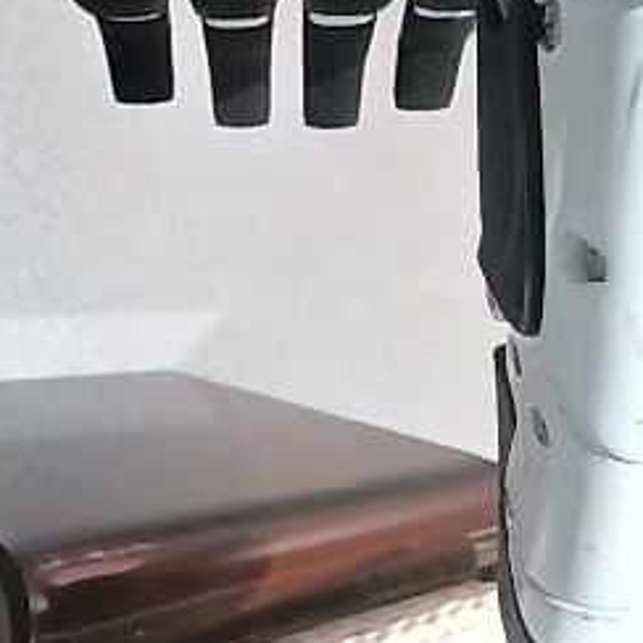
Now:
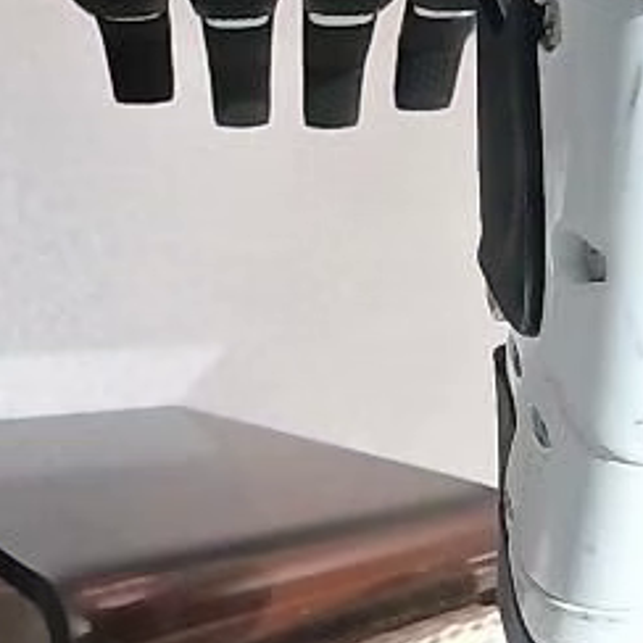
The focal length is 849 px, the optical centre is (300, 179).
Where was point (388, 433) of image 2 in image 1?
[389, 404]
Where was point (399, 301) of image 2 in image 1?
[403, 271]
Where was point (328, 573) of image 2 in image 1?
[320, 543]
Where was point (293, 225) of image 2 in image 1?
[296, 191]
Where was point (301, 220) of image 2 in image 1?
[304, 185]
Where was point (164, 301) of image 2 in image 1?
[162, 265]
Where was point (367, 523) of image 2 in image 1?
[363, 493]
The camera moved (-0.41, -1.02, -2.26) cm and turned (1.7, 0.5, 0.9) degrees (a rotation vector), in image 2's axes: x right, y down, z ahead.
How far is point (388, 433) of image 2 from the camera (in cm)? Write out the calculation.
Same point in image 1: (389, 404)
Lens distortion: small
Corrected for the turn = (389, 404) rotated by (-1.7, -0.5, -0.9) degrees = (386, 430)
Shift in y = 430 - 433 = -3 px, too small to triangulate
Estimated depth ≈ 89.4 cm
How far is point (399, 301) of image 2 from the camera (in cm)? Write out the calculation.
Same point in image 1: (403, 271)
Lens distortion: small
Corrected for the turn = (403, 271) rotated by (-1.7, -0.5, -0.9) degrees = (397, 295)
Shift in y = 295 - 301 = -6 px, too small to triangulate
Estimated depth ≈ 94.3 cm
